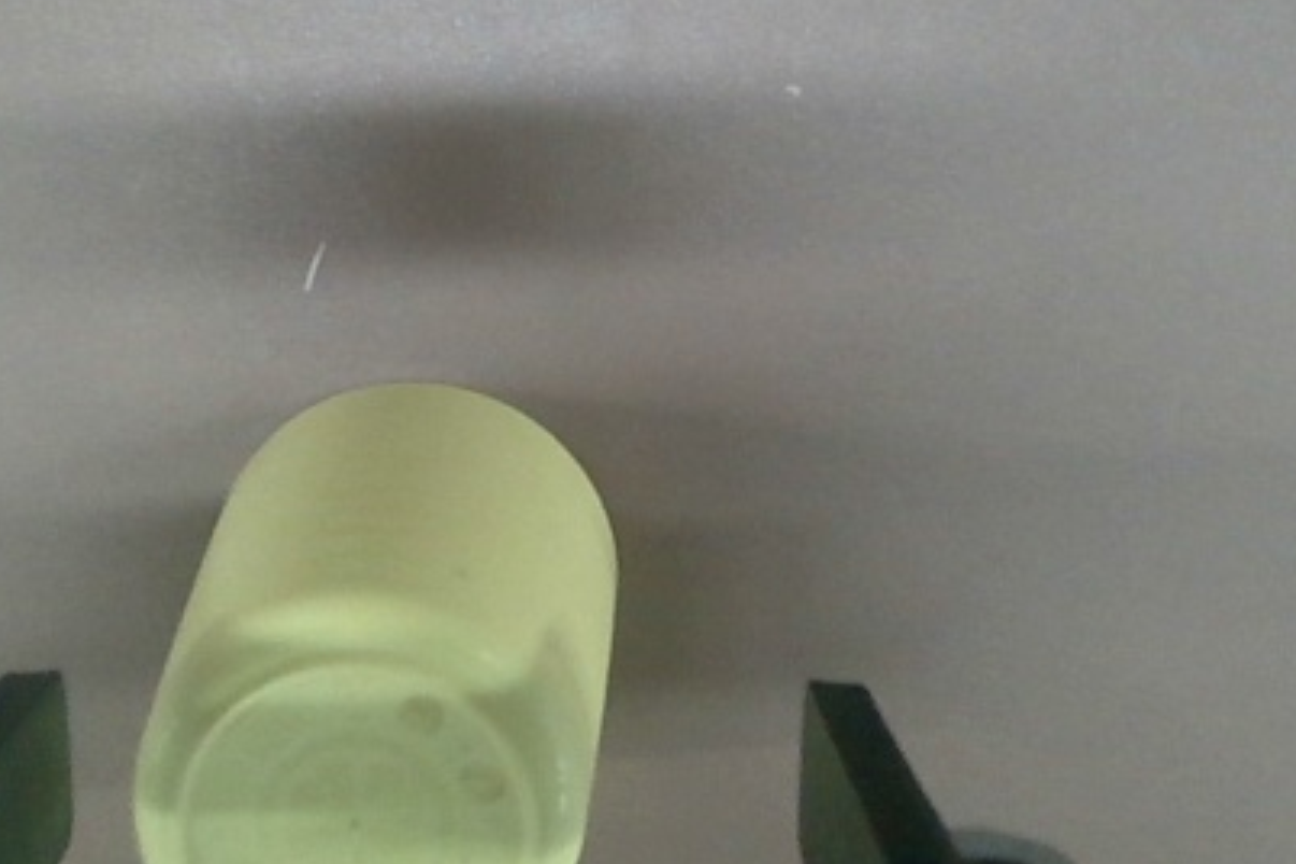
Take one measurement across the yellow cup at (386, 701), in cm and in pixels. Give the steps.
Physical size: about 5.6 cm
Edges: (173, 648), (599, 755)
Size in the image = sqrt((599 - 173)^2 + (755 - 648)^2) = 439 px
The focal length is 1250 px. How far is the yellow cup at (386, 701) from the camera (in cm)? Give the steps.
Depth = focal length * physical size / size in the image = 1250 * 5.6 / 439 = 15.9 cm
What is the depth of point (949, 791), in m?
0.241
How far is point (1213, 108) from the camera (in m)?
0.226
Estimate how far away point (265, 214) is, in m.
0.226
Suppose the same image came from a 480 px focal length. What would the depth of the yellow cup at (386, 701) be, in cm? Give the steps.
Depth = focal length * physical size / size in the image = 480 * 5.6 / 439 = 6.1 cm
